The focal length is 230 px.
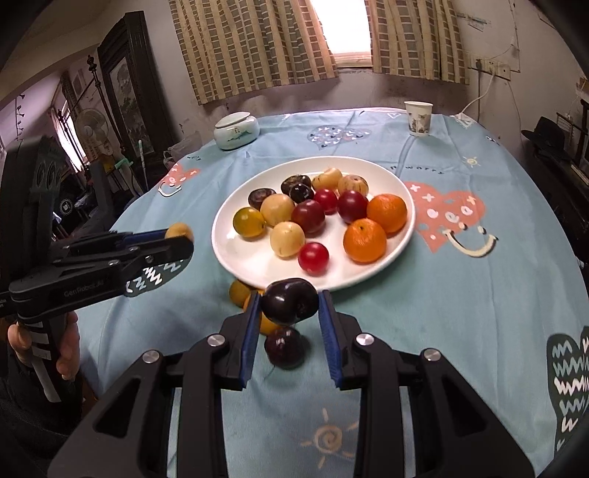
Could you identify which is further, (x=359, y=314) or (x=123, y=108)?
(x=123, y=108)

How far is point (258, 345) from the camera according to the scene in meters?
0.191

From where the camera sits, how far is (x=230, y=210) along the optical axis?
318mm

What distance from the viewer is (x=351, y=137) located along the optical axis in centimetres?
48.3

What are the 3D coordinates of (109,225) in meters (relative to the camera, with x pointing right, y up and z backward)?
(-1.674, 0.135, -1.578)

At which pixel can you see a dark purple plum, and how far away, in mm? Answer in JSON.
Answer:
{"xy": [290, 305], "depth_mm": 114}

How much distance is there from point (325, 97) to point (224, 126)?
74.4 centimetres

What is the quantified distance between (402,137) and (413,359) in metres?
0.510

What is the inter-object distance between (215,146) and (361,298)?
24.87 inches

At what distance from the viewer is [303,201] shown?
0.267 meters

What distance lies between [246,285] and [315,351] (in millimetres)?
92

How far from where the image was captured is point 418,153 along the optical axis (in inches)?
14.82

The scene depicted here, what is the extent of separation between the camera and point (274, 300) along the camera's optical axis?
0.379 ft

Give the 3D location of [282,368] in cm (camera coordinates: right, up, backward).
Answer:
(-0.8, -11.0, -17.2)

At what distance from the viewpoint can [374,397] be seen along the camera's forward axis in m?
0.048

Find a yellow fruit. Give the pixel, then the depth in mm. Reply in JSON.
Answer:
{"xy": [239, 292], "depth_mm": 214}

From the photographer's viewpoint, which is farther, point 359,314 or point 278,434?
point 359,314

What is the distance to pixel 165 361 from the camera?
0.206ft

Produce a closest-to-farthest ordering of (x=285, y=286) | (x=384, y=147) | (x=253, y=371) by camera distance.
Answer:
(x=285, y=286)
(x=253, y=371)
(x=384, y=147)

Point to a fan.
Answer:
[94, 131]
